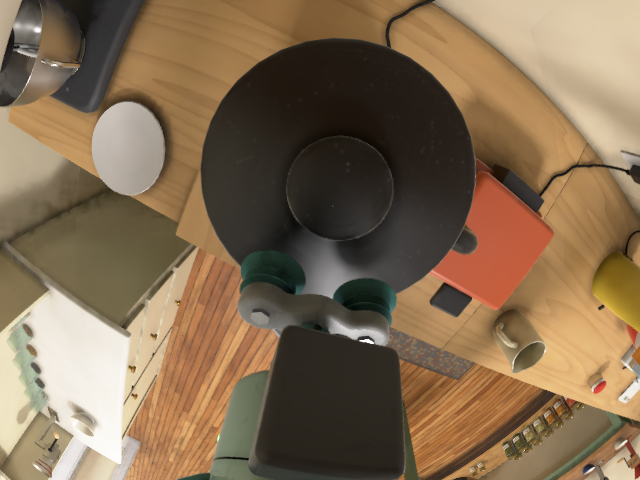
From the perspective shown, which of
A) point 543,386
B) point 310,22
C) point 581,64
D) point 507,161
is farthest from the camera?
point 543,386

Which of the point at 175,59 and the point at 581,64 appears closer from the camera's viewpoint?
the point at 581,64

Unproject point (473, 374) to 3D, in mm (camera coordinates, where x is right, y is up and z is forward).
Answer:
(1092, -957, 1882)

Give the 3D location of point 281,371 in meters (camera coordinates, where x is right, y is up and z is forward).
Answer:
(-0.008, -0.028, 0.063)

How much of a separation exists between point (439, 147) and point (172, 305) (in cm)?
149.8

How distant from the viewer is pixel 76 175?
0.956 m

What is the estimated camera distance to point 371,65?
12.8cm

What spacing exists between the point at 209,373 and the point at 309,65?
2218 mm

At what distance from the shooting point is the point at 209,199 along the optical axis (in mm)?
157

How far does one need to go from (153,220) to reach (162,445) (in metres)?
2.761

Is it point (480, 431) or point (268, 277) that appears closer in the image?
point (268, 277)

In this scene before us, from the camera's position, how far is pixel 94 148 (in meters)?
0.482

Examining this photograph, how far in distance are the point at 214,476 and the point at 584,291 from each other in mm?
891

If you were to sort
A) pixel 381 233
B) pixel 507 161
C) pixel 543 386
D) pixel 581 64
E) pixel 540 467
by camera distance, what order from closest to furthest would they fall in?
pixel 381 233, pixel 581 64, pixel 507 161, pixel 543 386, pixel 540 467

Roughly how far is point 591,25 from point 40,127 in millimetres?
992

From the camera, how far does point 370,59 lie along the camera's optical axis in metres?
0.127

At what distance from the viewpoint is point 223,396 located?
2.041 m

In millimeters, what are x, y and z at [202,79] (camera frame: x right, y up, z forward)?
(-200, 273, 454)

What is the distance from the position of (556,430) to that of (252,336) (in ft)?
9.341

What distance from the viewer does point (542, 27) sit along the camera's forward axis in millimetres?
265

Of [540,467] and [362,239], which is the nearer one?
[362,239]

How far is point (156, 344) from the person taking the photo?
1347mm

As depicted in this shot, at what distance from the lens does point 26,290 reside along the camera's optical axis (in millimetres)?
613
